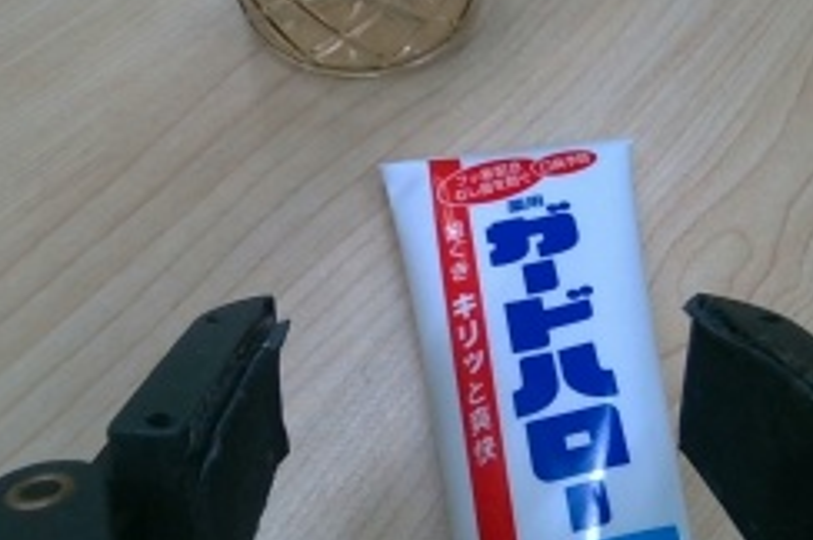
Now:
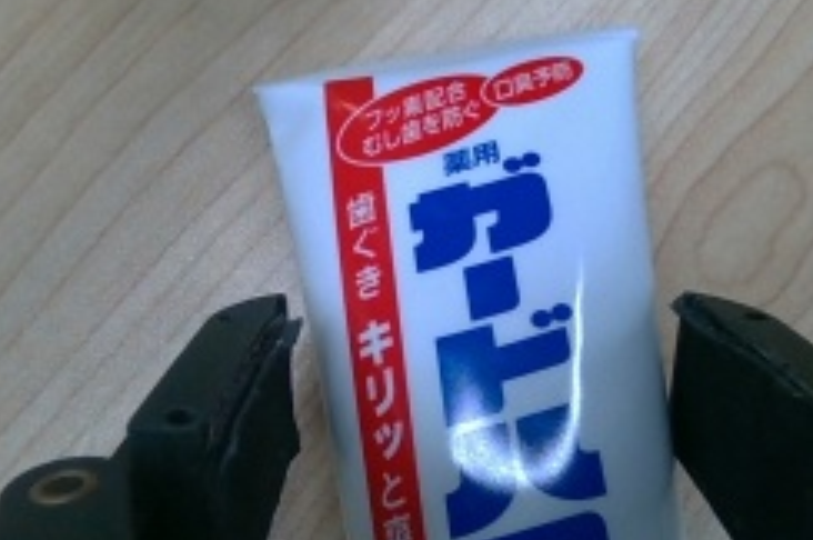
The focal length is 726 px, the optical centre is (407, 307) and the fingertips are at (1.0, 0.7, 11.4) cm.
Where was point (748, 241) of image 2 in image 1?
[714, 279]
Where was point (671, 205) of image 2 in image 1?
[659, 254]
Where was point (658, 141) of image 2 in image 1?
[647, 214]
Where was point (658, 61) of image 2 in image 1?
[647, 164]
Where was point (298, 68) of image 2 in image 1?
[405, 157]
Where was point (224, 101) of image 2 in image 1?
[352, 178]
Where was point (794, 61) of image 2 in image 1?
[739, 167]
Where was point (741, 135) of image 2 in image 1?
[705, 211]
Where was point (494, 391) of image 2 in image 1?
[543, 334]
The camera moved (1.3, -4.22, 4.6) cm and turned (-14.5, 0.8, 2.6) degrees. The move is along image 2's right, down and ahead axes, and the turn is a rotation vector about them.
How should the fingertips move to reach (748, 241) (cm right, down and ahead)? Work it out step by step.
Same point in image 1: (714, 279)
Lens distortion: small
Corrected for the turn = (714, 279) rotated by (14.5, -0.8, -2.6) degrees = (710, 75)
Parallax in y = 75 - 241 = -166 px
Pixels from centre = 75 - 307 = -232 px
Depth = (focal length × move down - pixels from centre × move ahead) / parallax = (726 × (-4.22) - (-232) × 4.6) / (-166) = (-3063.72 - (-1067.2)) / (-166) = -1996.52 / (-166) = 12.0 cm
Right of the camera = (x - centre x) × depth / focal length = (748 - 407) × 12.0 / 726 = 5.6 cm
Down from the camera = (y - centre y) × depth / focal length = (241 - 307) × 12.0 / 726 = -1.1 cm
Offset = (right, down, depth) - fingertips = (5.6, -1.1, 12.0) - (1.0, 0.7, 11.4) = (4.6, -1.8, 0.6) cm
Is that point where the fingertips would close? maybe
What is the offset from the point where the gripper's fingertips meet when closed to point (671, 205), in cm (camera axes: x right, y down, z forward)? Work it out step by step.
Same point in image 1: (659, 254)
Lens distortion: small
Corrected for the turn = (659, 254) rotated by (14.5, -0.8, -2.6) degrees = (654, 50)
Parallax in y = 50 - 205 = -155 px
Pixels from centre = 50 - 307 = -257 px
Depth = (focal length × move down - pixels from centre × move ahead) / parallax = (726 × (-4.22) - (-257) × 4.6) / (-155) = (-3063.72 - (-1182.2)) / (-155) = -1881.52 / (-155) = 12.1 cm
Right of the camera = (x - centre x) × depth / focal length = (671 - 407) × 12.1 / 726 = 4.4 cm
Down from the camera = (y - centre y) × depth / focal length = (205 - 307) × 12.1 / 726 = -1.7 cm
Offset = (right, down, depth) - fingertips = (4.4, -1.7, 12.1) - (1.0, 0.7, 11.4) = (3.4, -2.4, 0.7) cm
Is that point where the fingertips would close? no
